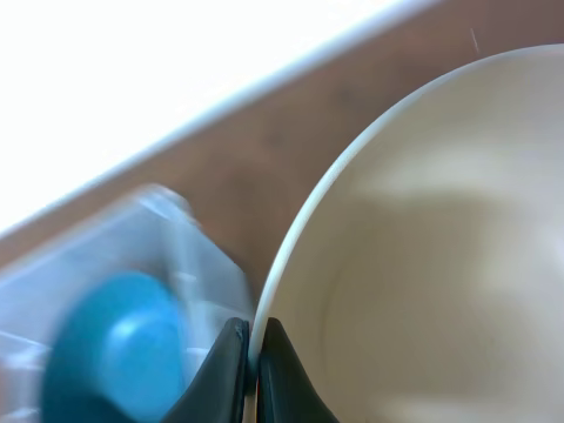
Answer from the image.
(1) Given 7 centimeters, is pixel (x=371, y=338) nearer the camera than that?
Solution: no
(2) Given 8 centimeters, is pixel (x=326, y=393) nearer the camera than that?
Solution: no
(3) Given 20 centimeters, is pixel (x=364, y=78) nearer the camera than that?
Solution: no
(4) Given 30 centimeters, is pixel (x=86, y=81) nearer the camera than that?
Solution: no
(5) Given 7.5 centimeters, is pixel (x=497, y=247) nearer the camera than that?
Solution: no
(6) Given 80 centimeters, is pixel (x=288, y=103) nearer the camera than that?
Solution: yes
